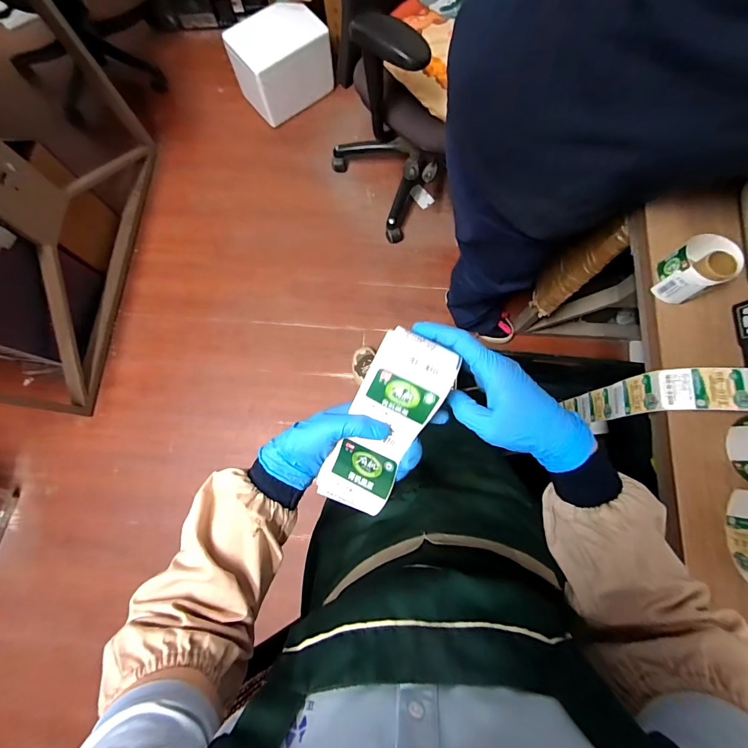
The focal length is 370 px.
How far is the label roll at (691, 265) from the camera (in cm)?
59.5
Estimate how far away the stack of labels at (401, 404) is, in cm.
35.0
